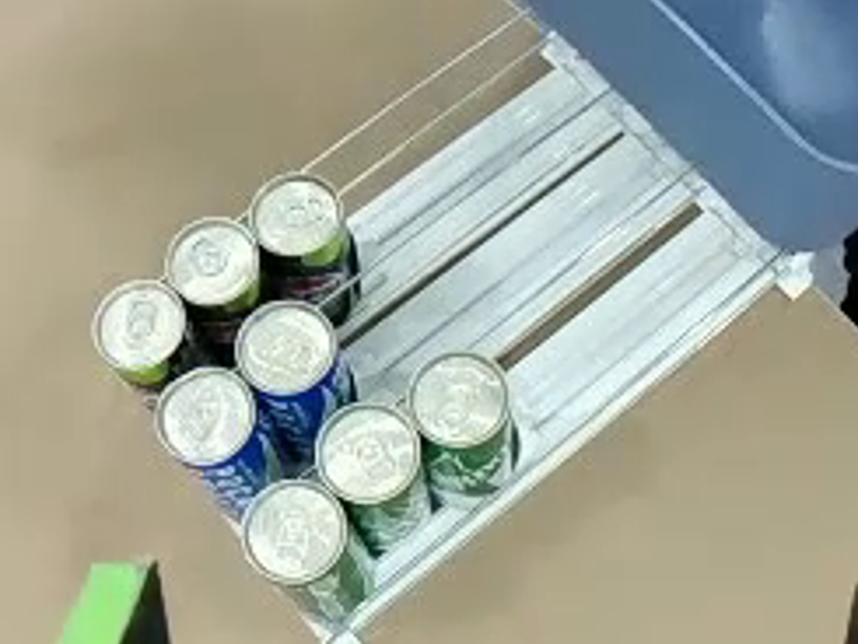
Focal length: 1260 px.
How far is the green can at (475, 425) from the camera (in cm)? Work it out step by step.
True span ≈ 4.7 cm
Edge pixels: (420, 439), (512, 417)
Span in the image = √((512 - 420)² + (439 - 417)²) = 95 px
Depth = focal length × true span / span in the image = 1260 × 4.7 / 95 = 62.3 cm
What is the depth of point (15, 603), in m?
0.721
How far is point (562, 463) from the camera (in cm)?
74.9
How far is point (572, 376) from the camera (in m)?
0.767
